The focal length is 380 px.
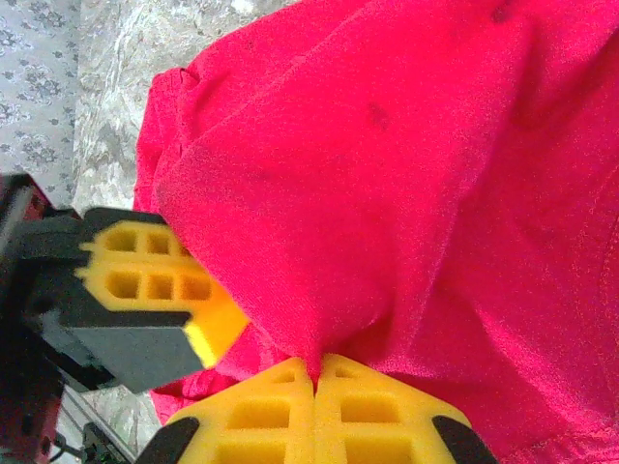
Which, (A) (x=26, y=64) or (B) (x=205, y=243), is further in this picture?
(A) (x=26, y=64)

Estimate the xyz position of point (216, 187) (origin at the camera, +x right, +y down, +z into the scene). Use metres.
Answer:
(-0.033, -0.016, 0.133)

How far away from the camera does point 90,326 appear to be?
0.111 metres

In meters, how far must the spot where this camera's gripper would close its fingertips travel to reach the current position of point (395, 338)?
0.054

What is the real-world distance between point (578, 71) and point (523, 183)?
0.043m

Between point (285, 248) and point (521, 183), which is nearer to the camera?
point (285, 248)

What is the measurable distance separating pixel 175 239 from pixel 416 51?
121mm

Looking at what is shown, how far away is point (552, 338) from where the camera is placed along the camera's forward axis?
0.424 ft

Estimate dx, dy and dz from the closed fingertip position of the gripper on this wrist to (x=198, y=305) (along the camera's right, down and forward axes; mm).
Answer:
(-39, -11, 33)

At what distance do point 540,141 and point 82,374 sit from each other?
0.643 feet

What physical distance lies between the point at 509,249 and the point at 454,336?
39 mm

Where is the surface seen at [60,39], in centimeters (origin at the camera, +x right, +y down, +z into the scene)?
(-43.3, -33.4, 64.6)

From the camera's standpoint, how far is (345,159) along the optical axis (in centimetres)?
15.4

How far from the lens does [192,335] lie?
12.3 centimetres

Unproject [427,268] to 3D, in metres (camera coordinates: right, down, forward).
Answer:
(0.045, 0.014, 0.144)

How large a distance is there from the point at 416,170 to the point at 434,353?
0.230ft

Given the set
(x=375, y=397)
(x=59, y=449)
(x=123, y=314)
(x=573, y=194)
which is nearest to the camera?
(x=375, y=397)

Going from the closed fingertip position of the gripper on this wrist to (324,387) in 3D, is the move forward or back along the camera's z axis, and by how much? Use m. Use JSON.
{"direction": "back", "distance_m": 0.020}

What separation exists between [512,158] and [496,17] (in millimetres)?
55

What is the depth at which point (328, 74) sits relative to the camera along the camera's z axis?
154 mm

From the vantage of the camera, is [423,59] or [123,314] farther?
[423,59]

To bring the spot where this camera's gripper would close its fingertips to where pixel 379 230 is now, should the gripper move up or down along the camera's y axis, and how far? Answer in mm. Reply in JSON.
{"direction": "up", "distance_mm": 36}

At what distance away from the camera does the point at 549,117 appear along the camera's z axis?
0.143 m

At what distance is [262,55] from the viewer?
0.278 m

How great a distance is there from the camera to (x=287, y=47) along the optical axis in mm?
261

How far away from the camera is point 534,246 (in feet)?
0.459

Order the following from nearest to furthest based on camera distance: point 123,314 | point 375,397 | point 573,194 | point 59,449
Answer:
point 375,397 → point 123,314 → point 573,194 → point 59,449
